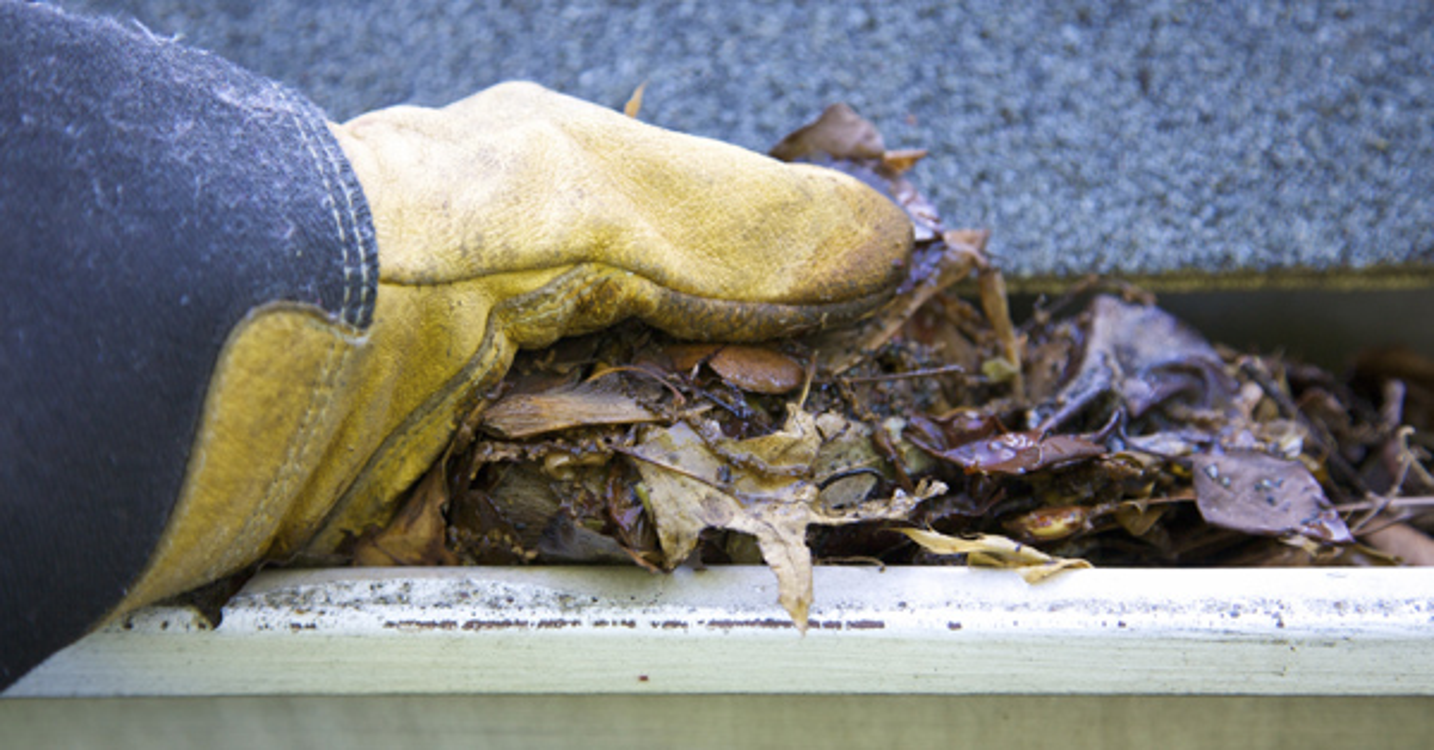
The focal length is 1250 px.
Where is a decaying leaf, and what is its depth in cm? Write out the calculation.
Pixel: (751, 500)
Endpoints: (639, 469), (904, 517)
Size in the image = √((904 − 639)² + (517 − 469)²) = 269 px
Real size ≈ 6.9 cm
Distance = focal length × real size ÷ size in the image = 1250 × 6.9 ÷ 269 = 32.1 cm
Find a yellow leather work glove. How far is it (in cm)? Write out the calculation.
Pixel: (493, 292)
Endpoints: (120, 607), (830, 170)
Size in the image = √((830 − 120)² + (607 − 170)²) = 834 px
Real size ≈ 21.1 cm
Distance = focal length × real size ÷ size in the image = 1250 × 21.1 ÷ 834 = 31.6 cm
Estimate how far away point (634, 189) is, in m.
0.326
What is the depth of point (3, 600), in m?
0.261
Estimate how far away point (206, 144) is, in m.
0.275
